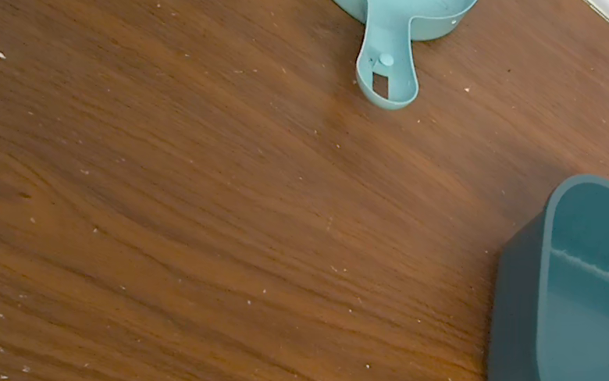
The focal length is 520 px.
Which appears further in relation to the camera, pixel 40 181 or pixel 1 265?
pixel 40 181

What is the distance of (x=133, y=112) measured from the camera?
0.31 m

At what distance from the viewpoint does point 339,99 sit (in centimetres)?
35.9

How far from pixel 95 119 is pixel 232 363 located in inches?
5.27

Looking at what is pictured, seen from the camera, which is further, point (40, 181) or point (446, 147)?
point (446, 147)

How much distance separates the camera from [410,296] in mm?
317

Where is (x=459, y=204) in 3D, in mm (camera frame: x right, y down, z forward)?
(109, 9, 359)

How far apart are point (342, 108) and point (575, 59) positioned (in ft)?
0.84

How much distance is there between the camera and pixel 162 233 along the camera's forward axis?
11.35 inches

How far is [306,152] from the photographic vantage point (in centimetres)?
33.5

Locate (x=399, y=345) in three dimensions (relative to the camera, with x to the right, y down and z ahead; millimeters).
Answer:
(57, 87, 300)

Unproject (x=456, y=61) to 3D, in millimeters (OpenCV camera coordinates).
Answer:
(118, -89, 413)

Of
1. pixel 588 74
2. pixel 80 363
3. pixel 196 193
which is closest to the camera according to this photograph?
pixel 80 363

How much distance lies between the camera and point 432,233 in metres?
0.34

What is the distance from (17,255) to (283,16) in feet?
0.67

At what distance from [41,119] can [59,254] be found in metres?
0.06

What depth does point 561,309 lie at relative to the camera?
13.67 inches

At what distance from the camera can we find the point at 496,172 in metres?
0.38

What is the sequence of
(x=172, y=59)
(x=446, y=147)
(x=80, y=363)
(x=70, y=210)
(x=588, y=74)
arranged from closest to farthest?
(x=80, y=363) < (x=70, y=210) < (x=172, y=59) < (x=446, y=147) < (x=588, y=74)

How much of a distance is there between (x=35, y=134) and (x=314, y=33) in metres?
0.17

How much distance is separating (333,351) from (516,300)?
0.362 ft

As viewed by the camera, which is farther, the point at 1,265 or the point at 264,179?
the point at 264,179

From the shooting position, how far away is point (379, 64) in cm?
34.0
